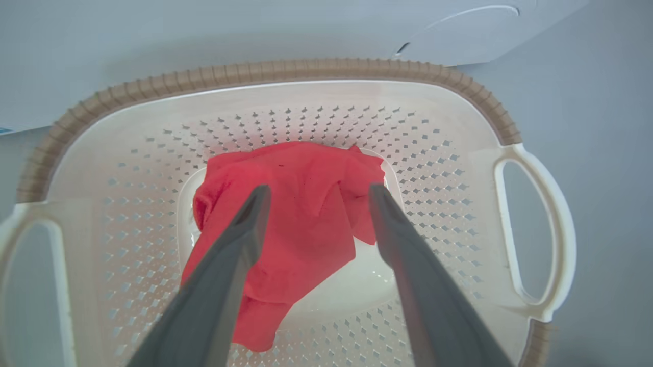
[request] Find the distance between the point at (547, 51) and the camera.
[reply] 36.2 centimetres
[request] Camera-to-clothes near (311, 219) range?
[reply] 19.9 centimetres
[request] Distance of the point at (88, 179) from the lens?
[reply] 14.2 centimetres
[request] Is the point at (237, 42) at a shallower depth than the point at (425, 192)?
[reply] yes
[request] How much distance separates the camera from the point at (452, 21)?
[reply] 18.6 centimetres
[request] The point at (267, 70) — depth?
[reply] 15.5 centimetres
[request] What's the distance to the point at (108, 44) from the camera position?
[reply] 15.3 centimetres
[request] How far is the clothes near (311, 219) located from the point at (237, 42)?
[reply] 14.1 centimetres
